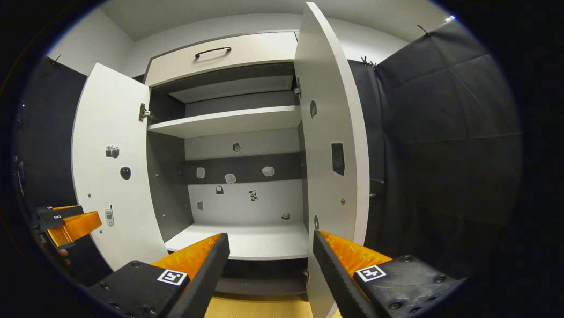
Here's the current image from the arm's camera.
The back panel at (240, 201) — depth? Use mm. 707 millimetres
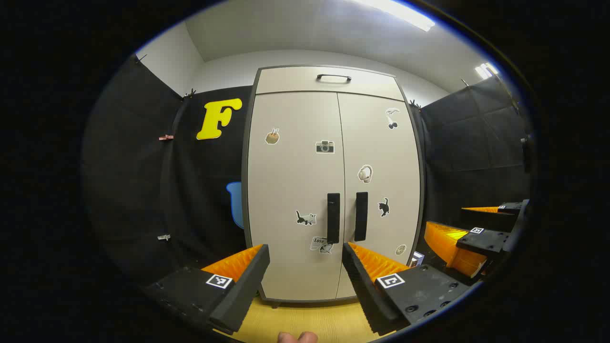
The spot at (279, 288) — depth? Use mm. 370 millimetres
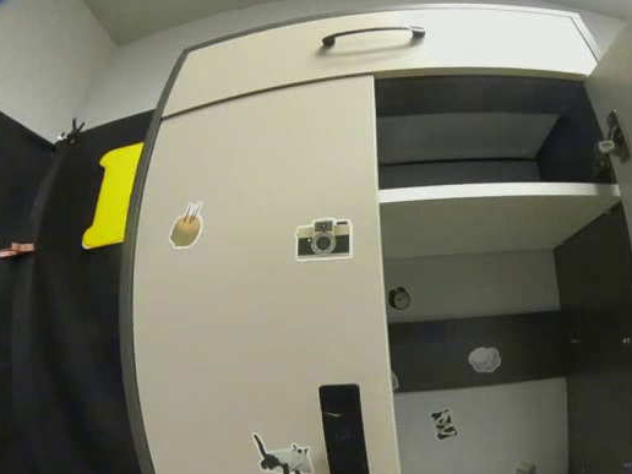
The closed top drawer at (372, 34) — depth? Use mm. 420 millimetres
